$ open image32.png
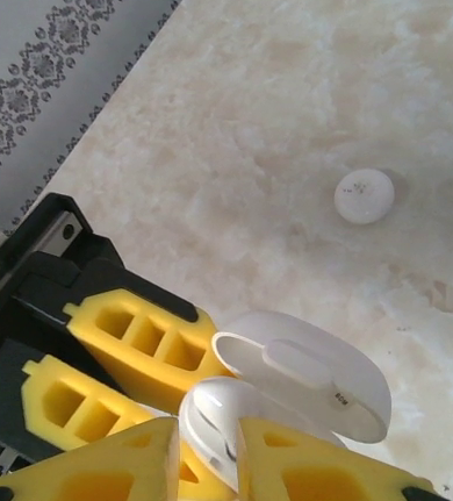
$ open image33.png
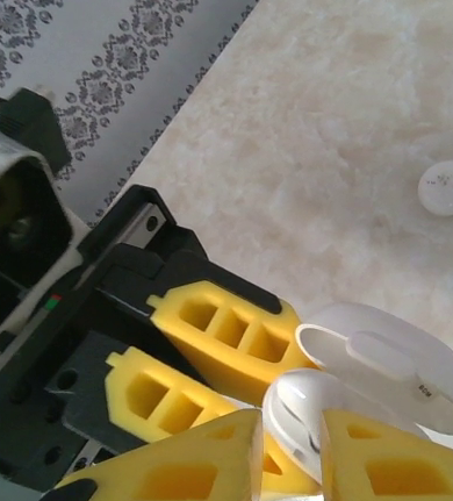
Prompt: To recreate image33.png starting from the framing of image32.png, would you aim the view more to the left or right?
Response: Left

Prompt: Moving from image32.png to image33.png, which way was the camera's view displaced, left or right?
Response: Left

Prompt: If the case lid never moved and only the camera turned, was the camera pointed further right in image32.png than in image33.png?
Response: Yes

